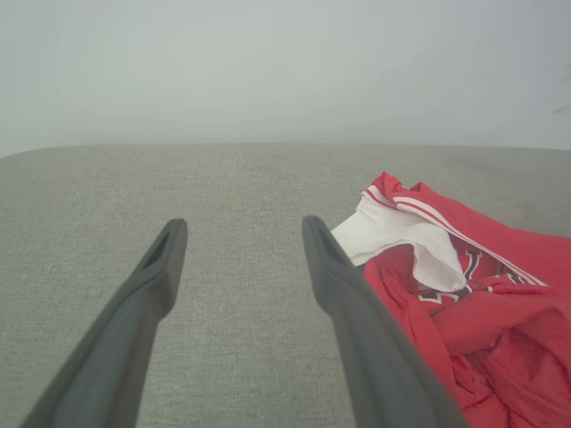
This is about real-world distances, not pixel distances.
Now find how far point [455, 315] is from point [329, 341]. Write numbers in words. eighty-six millimetres
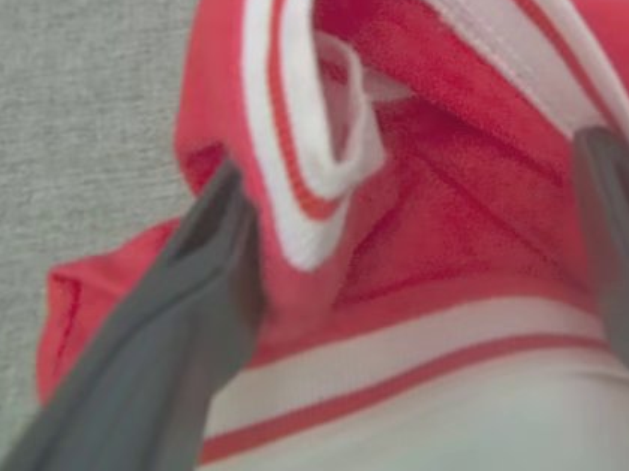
Now find how far point [385, 210] is from point [68, 219]. Write numbers in words. sixty-five millimetres
